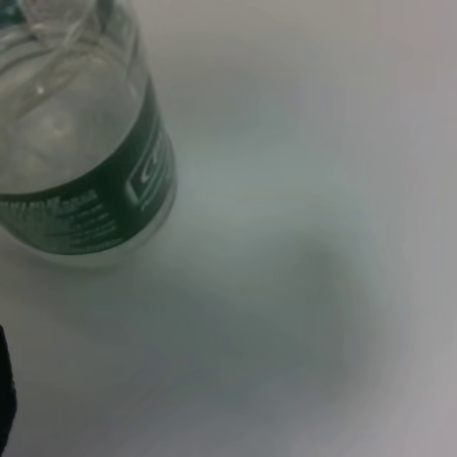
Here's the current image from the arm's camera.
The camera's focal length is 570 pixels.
How far to the side of the end effector does the bottle at [94, 166] lie (inches)? Use a full sentence.
The TCP must translate sideways to align with the bottle at [94, 166], by 1.3 in to the left.
How far does the camera sit from the bottle at [94, 166] (inches)? Use a full sentence.
From where the picture was taken, the bottle at [94, 166] is about 4.6 in away.
in gripper frame, up/down to the bottle at [94, 166] (inches)? Use a full sentence.
In the gripper frame, the vertical correction needed to align with the bottle at [94, 166] is 1.6 in up.
